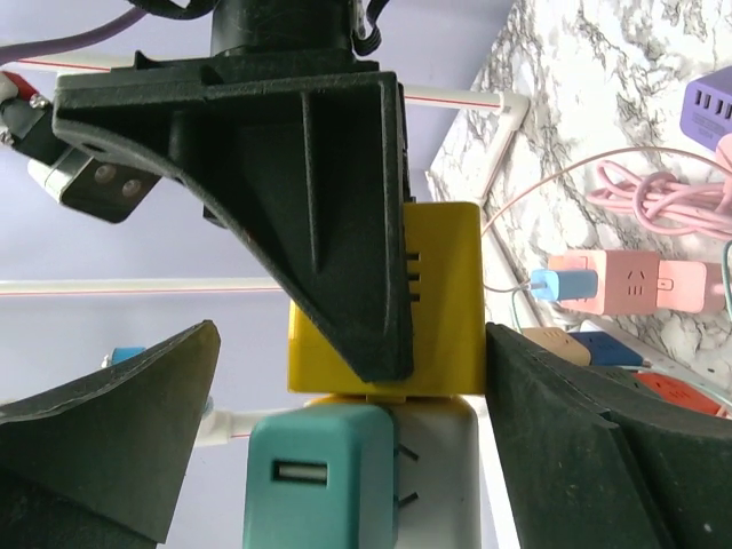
(1) In gripper-forward terms, how far away is the yellow cube socket @ (443, 229) from the tips in inches? Return JSON.
Solution: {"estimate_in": 0.6}
(2) For alignment with the yellow cube socket @ (443, 229), what lateral step should the arm take in inches? Return JSON. Use signs: + is right.
Solution: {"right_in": 1.1}
(3) Find: distance between gripper tips and the teal USB block @ (321, 469). [inches] Return JSON.
Solution: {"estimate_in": 2.3}
